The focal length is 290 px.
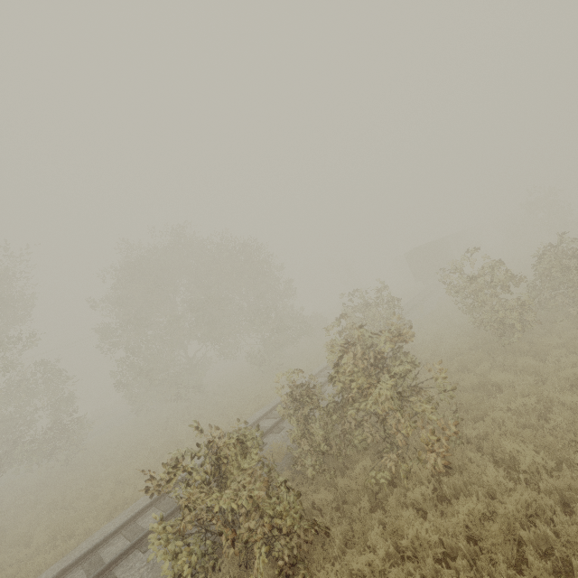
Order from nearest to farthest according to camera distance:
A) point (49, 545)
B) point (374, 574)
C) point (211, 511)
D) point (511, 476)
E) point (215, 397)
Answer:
1. point (374, 574)
2. point (211, 511)
3. point (511, 476)
4. point (49, 545)
5. point (215, 397)

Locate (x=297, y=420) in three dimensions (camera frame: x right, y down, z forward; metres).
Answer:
(0.25, 3.90, 8.57)

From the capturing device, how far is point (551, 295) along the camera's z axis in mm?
12859

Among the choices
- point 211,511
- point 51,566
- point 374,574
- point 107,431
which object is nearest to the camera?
point 374,574

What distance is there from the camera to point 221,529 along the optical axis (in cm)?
493

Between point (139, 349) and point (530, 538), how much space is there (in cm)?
2221

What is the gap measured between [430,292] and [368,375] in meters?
24.9

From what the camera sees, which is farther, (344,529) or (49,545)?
(49,545)

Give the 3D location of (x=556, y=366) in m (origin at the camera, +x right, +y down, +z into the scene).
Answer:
(8.57, 2.47, 9.25)

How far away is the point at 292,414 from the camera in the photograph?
28.9 feet

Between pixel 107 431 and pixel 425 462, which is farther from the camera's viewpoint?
pixel 107 431

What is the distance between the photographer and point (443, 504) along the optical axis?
6164mm

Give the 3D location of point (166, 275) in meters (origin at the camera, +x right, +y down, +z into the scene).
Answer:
(-10.77, -1.15, 25.44)

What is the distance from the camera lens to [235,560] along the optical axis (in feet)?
20.2

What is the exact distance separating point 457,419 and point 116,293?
2407 cm

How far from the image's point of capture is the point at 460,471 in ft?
22.2

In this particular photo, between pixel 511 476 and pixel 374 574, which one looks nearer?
pixel 374 574

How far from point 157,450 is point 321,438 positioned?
42.1ft

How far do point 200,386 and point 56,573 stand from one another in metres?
15.6

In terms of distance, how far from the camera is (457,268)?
11.5m

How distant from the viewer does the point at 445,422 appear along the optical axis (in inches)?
354

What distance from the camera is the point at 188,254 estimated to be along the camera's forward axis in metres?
24.9
